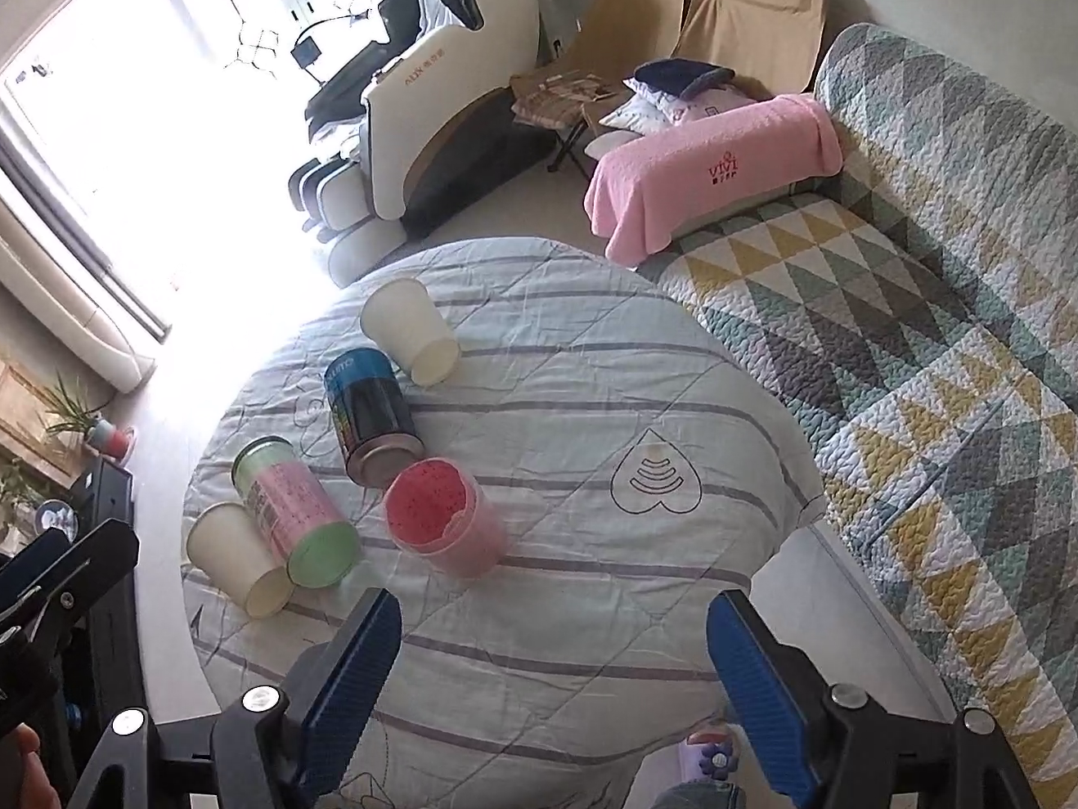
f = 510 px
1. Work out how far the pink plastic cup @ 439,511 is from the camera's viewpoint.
About 0.319 m from the camera.
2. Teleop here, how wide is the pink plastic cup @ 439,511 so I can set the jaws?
I'd say 0.058 m.
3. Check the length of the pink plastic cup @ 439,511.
0.089 m or so.
